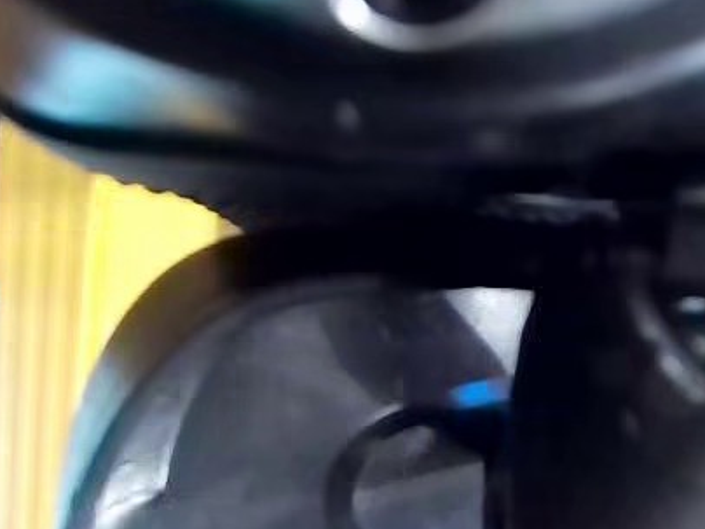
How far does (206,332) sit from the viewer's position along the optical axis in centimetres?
7.7

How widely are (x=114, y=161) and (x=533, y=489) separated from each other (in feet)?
0.217

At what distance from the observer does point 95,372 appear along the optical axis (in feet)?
0.312

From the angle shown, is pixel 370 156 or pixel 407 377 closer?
pixel 370 156

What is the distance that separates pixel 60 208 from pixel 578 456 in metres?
0.313

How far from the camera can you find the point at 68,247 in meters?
0.314

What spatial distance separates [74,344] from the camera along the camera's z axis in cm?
33.1

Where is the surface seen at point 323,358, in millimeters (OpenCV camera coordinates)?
(-5, 15, 83)

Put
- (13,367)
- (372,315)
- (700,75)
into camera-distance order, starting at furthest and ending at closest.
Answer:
1. (13,367)
2. (372,315)
3. (700,75)

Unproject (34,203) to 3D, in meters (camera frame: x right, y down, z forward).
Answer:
(-0.165, -0.029, 0.309)

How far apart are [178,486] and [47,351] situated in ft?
0.952

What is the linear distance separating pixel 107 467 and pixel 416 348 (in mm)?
49

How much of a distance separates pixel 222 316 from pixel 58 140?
28 millimetres

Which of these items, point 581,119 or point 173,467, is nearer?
point 581,119

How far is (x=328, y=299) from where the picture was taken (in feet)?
0.255

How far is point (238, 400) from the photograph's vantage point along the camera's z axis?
3.29 inches

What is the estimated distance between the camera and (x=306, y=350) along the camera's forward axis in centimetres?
8.2

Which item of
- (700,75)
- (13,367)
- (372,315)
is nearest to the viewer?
(700,75)

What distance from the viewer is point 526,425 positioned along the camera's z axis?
0.064 metres

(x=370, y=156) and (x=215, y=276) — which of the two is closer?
(x=370, y=156)

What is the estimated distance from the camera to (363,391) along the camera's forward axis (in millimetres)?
86

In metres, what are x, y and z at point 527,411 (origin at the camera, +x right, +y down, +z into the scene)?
(0.023, 0.019, 0.064)
